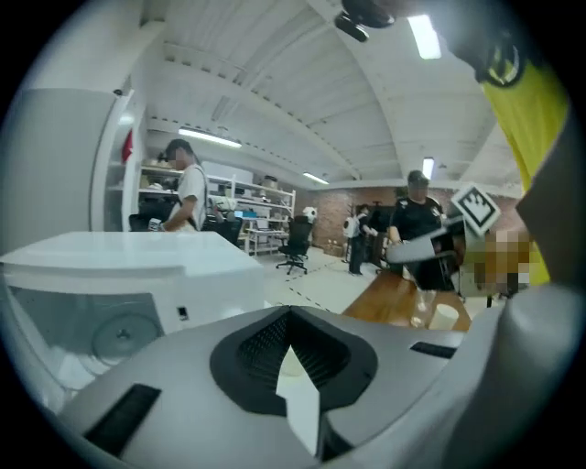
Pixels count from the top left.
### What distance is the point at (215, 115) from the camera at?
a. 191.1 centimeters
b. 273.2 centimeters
a.

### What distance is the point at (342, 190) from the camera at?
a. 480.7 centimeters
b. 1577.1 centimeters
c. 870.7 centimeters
a.

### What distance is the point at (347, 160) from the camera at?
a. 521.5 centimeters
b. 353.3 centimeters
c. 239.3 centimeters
b.

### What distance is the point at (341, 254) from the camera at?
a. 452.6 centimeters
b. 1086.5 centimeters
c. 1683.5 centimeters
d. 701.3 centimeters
a.

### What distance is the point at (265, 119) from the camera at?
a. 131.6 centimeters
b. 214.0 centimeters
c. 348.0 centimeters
b.

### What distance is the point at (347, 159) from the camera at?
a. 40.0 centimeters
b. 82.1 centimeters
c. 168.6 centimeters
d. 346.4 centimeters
d.

